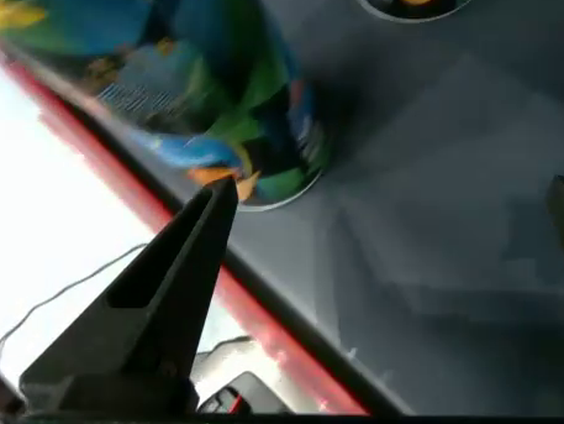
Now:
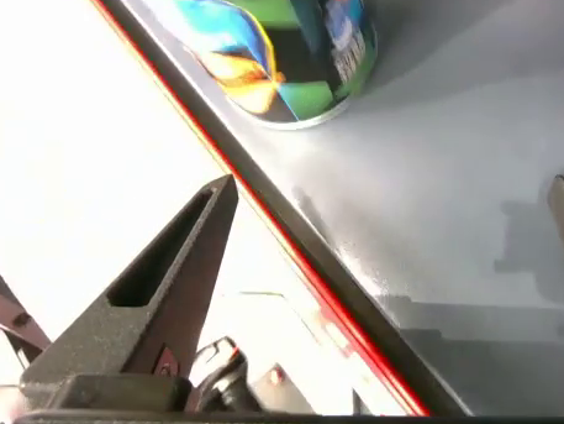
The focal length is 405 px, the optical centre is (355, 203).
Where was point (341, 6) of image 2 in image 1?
[298, 111]
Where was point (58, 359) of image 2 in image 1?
on the gripper
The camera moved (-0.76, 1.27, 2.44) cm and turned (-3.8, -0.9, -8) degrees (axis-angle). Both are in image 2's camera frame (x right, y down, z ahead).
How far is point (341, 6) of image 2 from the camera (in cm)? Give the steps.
In image 1: (298, 111)
Lens distortion: small
With the camera's turn undone = (298, 111) rotated by (3.8, 0.9, 8) degrees = (319, 76)
Shift in y = 76 - 6 = 70 px
Pixels from centre = 76 - 203 = -127 px
Depth = (focal length × move down - pixels from centre × move ahead) / shift = (405 × 1.27 - (-127) × 2.44) / 70 = (514.35 - (-309.88)) / 70 = 824.23 / 70 = 11.8 cm
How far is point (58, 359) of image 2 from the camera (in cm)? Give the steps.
In image 1: it moves with the camera, so can't triangulate
Depth by eye ≈ 6.6 cm
